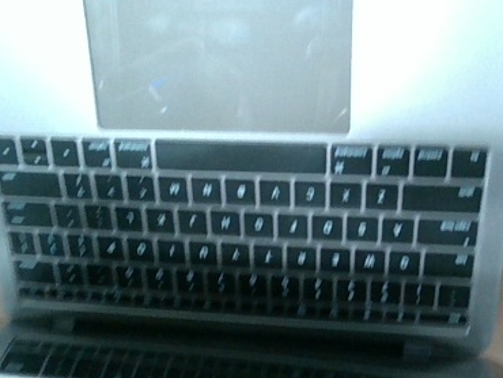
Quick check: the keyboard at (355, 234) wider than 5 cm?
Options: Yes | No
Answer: Yes
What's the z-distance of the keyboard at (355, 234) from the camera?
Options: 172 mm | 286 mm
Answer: 286 mm
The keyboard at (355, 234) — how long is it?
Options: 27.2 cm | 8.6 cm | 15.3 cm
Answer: 27.2 cm
